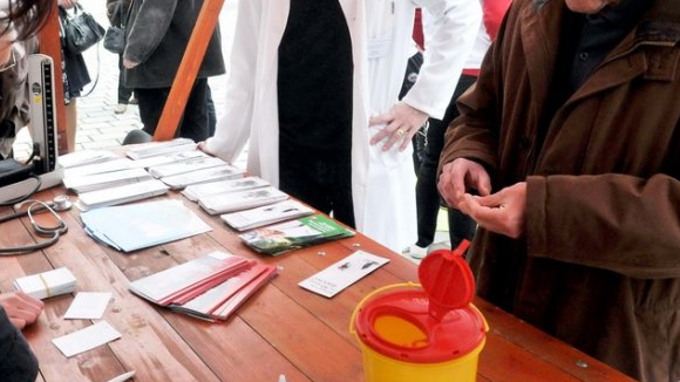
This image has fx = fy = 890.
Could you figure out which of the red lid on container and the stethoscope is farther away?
stethoscope
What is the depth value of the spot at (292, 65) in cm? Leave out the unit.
217
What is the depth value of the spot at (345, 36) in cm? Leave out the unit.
214
